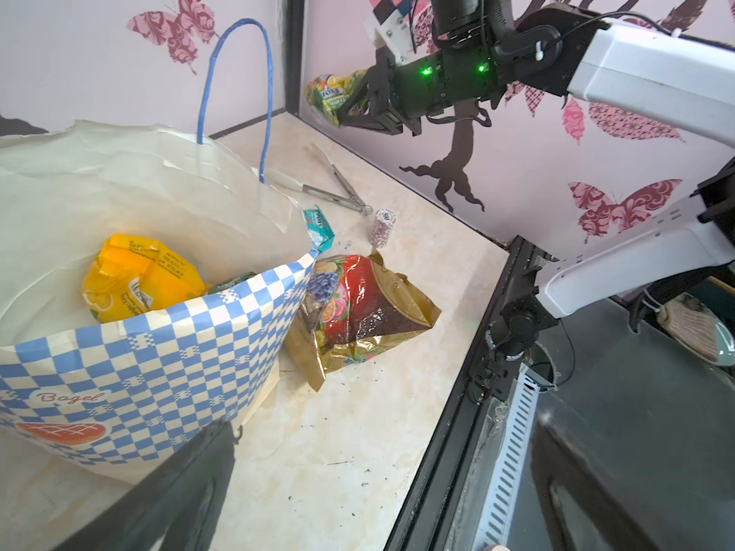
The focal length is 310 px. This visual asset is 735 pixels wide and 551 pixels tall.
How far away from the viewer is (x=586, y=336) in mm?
632

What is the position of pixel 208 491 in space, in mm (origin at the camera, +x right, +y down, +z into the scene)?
(-43, 55, 88)

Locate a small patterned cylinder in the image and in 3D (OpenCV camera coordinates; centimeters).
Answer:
(383,226), at (3.4, -9.3, 60.5)

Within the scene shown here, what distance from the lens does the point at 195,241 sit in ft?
1.33

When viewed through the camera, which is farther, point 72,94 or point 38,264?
point 72,94

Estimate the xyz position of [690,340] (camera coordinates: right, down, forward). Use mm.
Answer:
(719, 134, 663)

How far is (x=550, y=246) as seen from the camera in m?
0.76

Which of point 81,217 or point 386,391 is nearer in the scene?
point 81,217

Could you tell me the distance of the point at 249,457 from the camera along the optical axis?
0.39m

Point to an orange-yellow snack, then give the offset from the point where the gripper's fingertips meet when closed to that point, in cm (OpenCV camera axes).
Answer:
(138, 280), offset (-27.6, -4.2, 28.1)

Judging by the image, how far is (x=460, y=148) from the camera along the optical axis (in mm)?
740

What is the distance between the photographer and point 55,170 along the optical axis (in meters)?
0.31

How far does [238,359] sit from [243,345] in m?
0.02

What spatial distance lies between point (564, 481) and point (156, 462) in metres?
0.36

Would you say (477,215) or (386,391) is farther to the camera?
(477,215)

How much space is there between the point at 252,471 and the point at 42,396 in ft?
0.84

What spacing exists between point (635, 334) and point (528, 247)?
0.28 m

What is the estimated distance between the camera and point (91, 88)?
21.14 inches

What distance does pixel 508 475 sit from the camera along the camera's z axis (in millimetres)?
439
